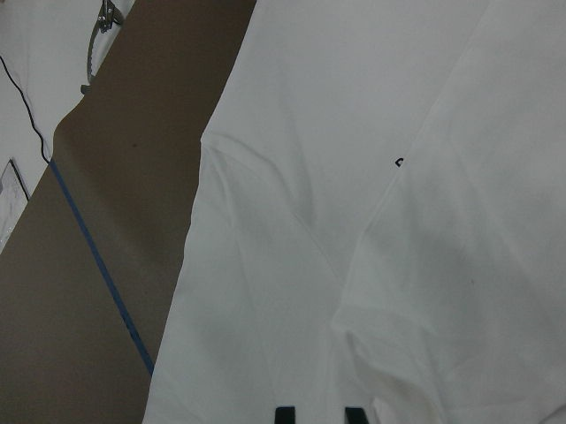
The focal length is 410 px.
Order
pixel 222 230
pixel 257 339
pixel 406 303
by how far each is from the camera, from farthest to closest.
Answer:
1. pixel 222 230
2. pixel 257 339
3. pixel 406 303

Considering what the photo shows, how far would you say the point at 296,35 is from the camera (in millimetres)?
307

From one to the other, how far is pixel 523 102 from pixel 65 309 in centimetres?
48.1

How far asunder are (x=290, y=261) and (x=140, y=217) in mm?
180

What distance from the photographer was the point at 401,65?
259 mm

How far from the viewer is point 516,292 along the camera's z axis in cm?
21.4

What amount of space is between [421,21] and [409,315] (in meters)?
0.181

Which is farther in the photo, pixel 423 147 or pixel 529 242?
pixel 423 147

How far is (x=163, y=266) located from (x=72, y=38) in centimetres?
53.6

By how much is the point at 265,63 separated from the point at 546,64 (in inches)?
7.51

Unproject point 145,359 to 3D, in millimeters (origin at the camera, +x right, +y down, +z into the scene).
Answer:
(-129, 139, 381)

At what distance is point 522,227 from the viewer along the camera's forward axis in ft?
0.707

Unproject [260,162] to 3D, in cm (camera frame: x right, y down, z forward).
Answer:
(-1.8, -3.8, 31.9)

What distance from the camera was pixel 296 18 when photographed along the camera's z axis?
308 mm

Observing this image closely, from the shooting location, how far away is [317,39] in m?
0.296

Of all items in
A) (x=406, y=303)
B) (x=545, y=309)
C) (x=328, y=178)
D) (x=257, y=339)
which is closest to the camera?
(x=545, y=309)

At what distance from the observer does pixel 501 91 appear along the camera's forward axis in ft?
0.740

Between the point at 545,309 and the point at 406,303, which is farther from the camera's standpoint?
the point at 406,303

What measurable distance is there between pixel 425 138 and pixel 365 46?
0.078 m

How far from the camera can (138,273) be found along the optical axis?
39.5 cm

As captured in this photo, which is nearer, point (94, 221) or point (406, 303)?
point (406, 303)

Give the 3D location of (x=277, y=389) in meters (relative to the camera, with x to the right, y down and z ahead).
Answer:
(-0.005, 0.130, 0.296)

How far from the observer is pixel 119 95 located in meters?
0.431
